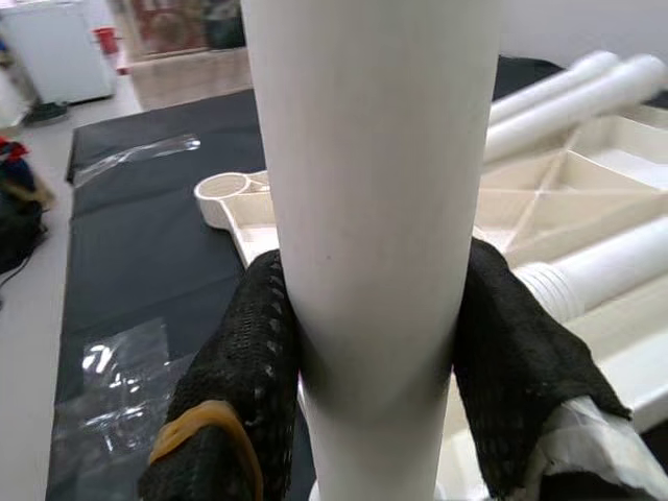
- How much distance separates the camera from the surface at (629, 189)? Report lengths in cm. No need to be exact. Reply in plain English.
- The camera is 33cm from the surface at (629, 189).
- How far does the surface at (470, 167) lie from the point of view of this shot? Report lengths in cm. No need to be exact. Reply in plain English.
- I'd say 6cm.
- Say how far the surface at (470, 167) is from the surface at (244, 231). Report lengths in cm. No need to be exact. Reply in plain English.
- approx 32cm
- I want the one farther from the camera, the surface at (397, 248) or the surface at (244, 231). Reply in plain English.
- The surface at (244, 231) sits farther back.
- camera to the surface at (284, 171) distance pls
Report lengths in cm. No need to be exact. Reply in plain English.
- It's about 6cm away.
